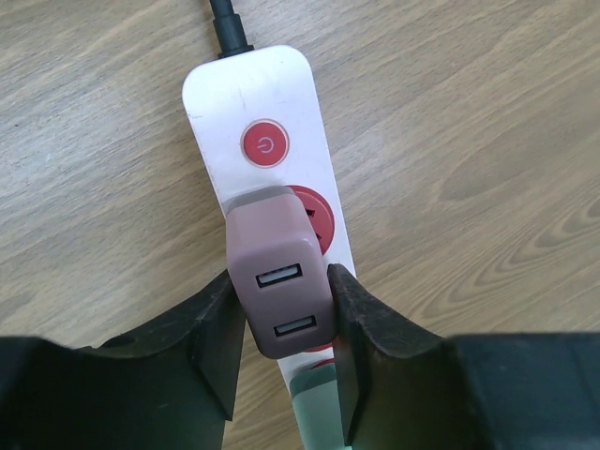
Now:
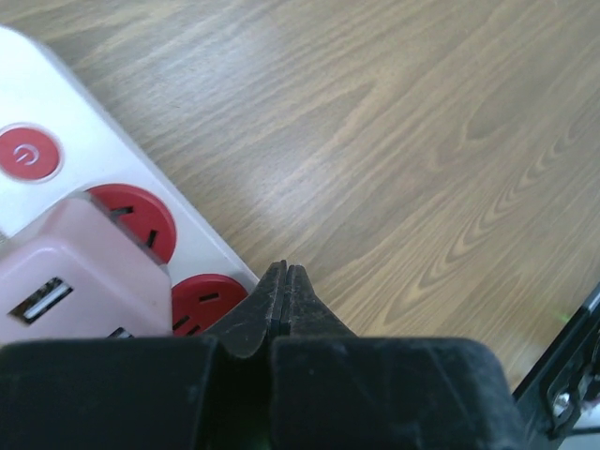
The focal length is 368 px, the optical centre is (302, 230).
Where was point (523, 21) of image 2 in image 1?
[558, 46]
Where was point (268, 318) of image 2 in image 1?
on the gripper
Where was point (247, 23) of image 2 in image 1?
[109, 71]
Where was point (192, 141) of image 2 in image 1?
[45, 203]
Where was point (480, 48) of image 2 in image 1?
[475, 85]
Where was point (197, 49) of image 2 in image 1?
[43, 103]
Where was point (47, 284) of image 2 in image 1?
moved
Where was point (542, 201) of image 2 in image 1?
[557, 273]
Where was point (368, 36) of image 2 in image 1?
hidden
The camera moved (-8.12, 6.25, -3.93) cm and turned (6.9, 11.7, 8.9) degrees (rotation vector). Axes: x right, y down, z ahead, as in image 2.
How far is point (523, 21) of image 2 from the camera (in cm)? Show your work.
Match in image 1: (558, 46)
Lens distortion: small
Without the rotation = (558, 46) rotated by (-6.9, -11.7, -8.9) degrees = (427, 87)
Disparity in x = 427 − 523 = -96 px
Pixels from centre = 427 − 302 = 125 px
Depth = (focal length × move right − pixels from centre × move ahead) / disparity = (368 × (-8.12) − 125 × (-3.93)) / (-96) = (-2988.16 − (-491.25)) / (-96) = -2496.91 / (-96) = 26.0 cm
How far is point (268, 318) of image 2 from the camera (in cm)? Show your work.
Match in image 1: it moves with the camera, so can't triangulate
Depth by eye ≈ 9.0 cm
